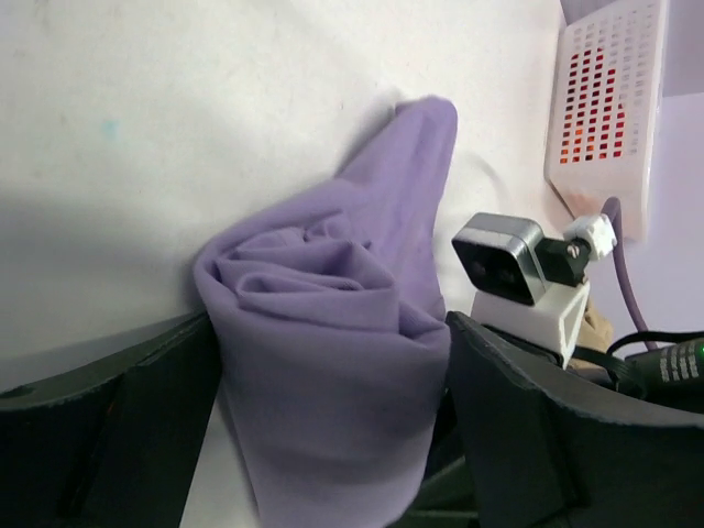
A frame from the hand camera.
1. What's the range from the camera to the surface at [301, 407]?
about 13.2 cm
2. What's the range from the camera to the surface at [690, 237]?
about 66.8 cm
3. What's the range from the camera to the surface at [320, 375]?
about 12.8 cm
